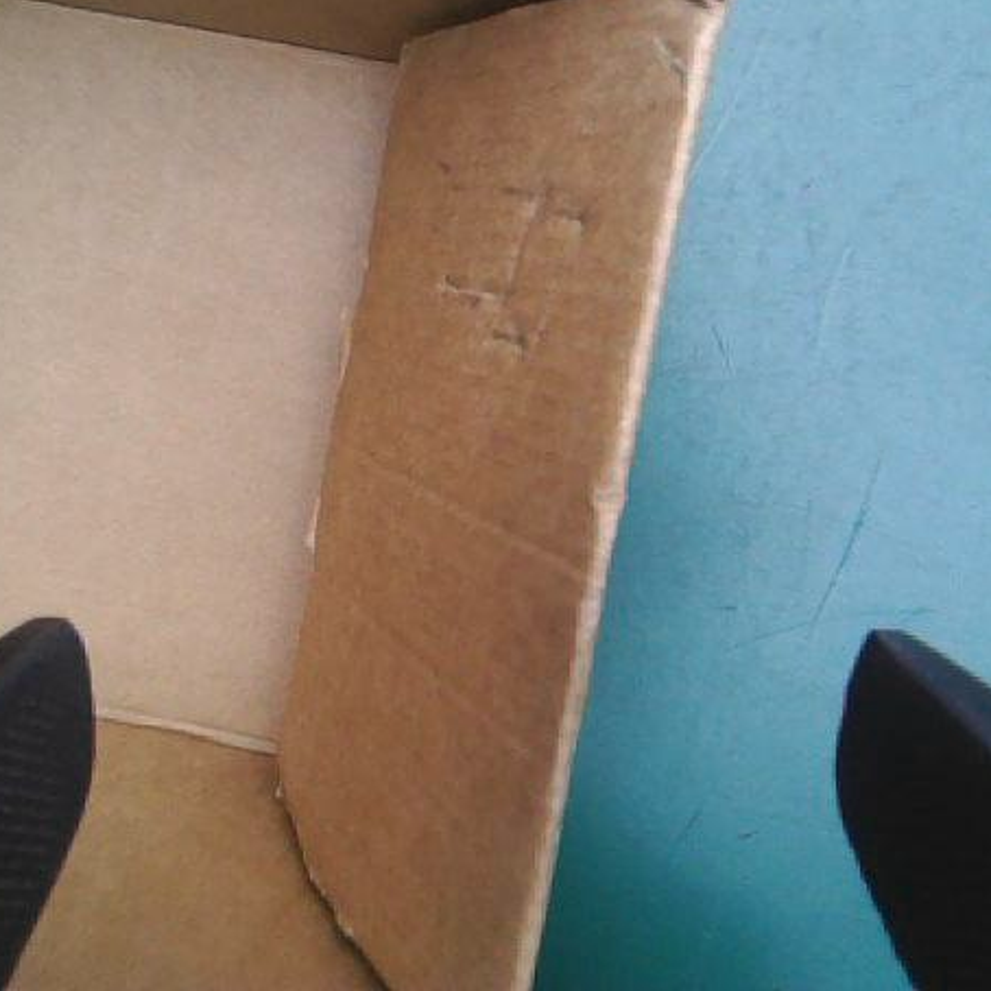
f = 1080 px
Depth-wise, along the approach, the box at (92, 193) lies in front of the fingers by 17.5 cm.
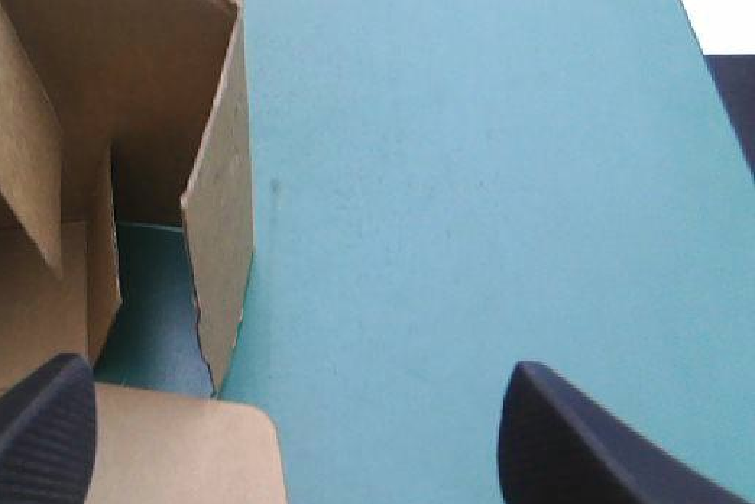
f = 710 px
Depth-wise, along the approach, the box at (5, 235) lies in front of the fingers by 28.9 cm.
